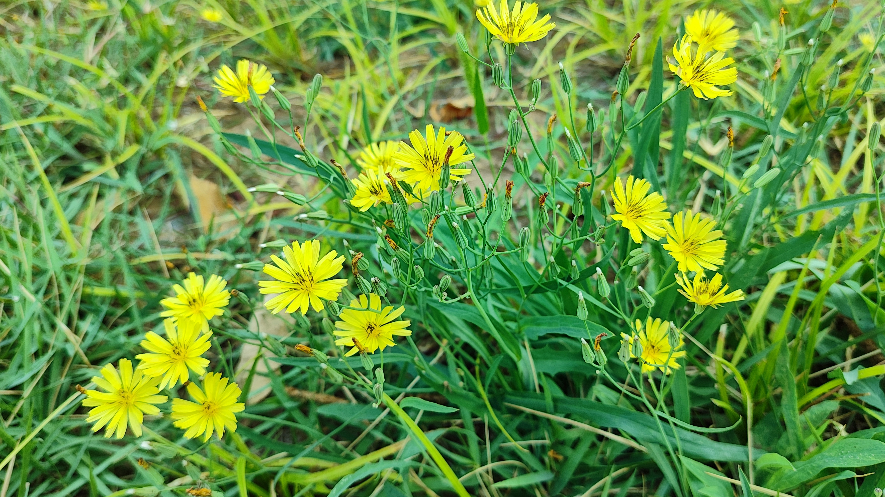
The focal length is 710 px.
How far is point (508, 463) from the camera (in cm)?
21.7
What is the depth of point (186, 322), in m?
0.190
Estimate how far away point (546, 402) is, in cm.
21.5
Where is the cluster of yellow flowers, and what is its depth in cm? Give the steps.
Position in the image: (171, 370)
Edges: (121, 437), (228, 290)
Size in pixels = √((228 - 121)² + (437 - 290)²) = 182 px
Real size ≈ 4.9 cm
Depth = focal length × real size / size in pixels = 710 × 4.9 / 182 = 19.1 cm
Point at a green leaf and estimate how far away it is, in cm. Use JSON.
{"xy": [841, 461], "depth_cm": 17.9}
